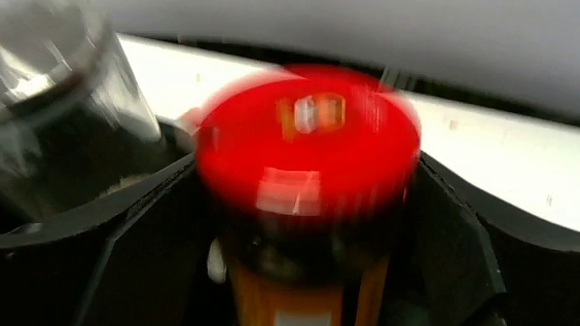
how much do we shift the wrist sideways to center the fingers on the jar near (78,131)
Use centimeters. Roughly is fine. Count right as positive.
-7
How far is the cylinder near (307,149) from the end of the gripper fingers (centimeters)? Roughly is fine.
5
